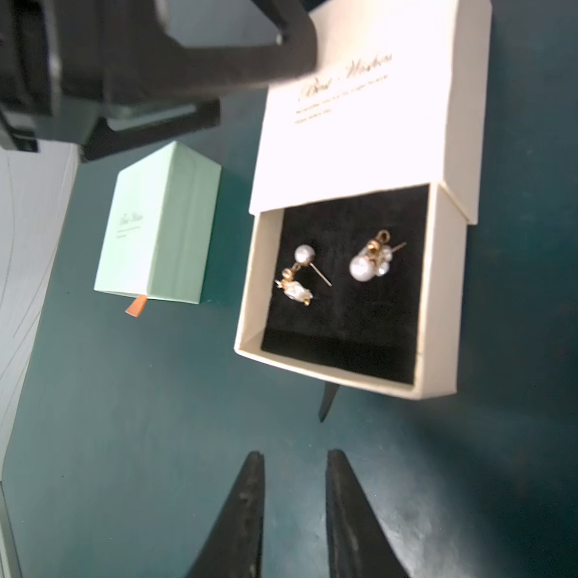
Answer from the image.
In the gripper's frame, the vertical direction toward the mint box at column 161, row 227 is up.
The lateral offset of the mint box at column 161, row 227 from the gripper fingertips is 3.1 inches left.
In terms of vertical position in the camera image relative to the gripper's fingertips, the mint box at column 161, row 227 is further up.
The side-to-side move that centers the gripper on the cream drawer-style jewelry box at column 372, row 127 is 0.9 inches right.
